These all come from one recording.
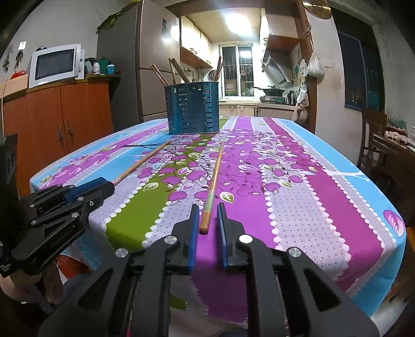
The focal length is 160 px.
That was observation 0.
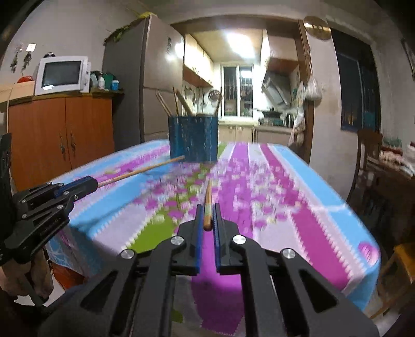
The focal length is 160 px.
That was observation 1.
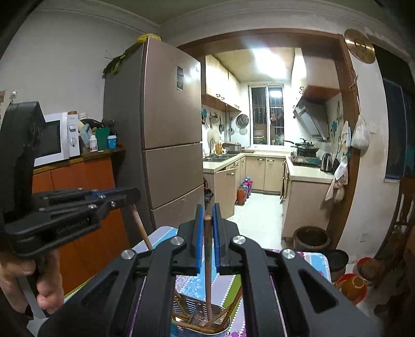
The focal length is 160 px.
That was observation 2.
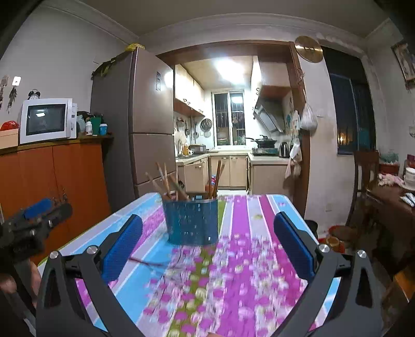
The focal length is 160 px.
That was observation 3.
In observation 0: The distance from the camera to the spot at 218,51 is 292.6cm.
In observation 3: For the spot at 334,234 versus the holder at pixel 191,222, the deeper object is the spot at 334,234.
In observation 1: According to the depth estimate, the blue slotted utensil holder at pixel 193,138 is 43.4cm from the camera.
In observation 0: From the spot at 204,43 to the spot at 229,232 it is 348.7cm.
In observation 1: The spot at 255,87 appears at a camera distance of 324.2cm.
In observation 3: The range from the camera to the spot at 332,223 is 135.6cm.
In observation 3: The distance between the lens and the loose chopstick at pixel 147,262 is 33.0cm.
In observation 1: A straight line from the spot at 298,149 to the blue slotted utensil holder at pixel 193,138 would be 156.5cm long.
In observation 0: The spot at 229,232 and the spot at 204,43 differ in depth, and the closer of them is the spot at 229,232.
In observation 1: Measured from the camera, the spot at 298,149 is 158.4cm away.
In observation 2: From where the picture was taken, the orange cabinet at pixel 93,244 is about 71.1cm away.
